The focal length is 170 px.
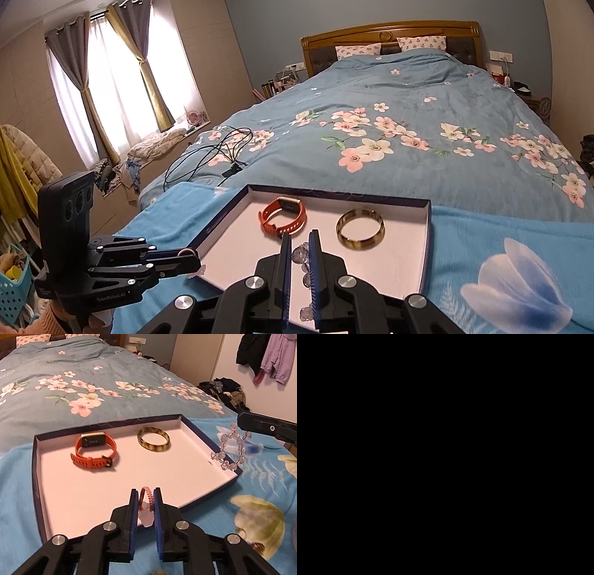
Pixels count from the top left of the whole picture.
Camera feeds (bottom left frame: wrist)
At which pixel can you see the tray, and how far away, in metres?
(40,466), 0.211 metres

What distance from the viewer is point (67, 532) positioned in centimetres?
15.9

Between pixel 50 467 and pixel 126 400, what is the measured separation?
0.438 m

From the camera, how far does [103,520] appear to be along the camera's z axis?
181 millimetres

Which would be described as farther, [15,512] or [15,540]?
[15,512]

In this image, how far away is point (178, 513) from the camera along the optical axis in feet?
0.304

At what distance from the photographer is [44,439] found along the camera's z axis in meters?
0.232

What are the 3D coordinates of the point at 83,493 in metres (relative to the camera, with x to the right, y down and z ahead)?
(-0.085, 0.051, 0.203)

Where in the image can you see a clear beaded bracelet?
(232, 449)

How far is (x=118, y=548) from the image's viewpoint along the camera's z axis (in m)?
0.068

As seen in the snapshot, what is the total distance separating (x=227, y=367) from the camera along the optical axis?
5.171ft

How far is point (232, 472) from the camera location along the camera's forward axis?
10.52 inches

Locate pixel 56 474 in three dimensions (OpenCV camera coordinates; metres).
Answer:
(-0.131, 0.030, 0.213)

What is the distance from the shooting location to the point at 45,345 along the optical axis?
120.8 centimetres

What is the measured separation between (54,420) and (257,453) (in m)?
0.542

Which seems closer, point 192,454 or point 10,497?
point 10,497

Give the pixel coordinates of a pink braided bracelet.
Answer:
(146, 496)

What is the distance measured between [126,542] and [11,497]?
19.6 centimetres

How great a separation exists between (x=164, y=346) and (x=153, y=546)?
8.834ft

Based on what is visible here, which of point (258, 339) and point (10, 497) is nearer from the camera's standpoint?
point (10, 497)
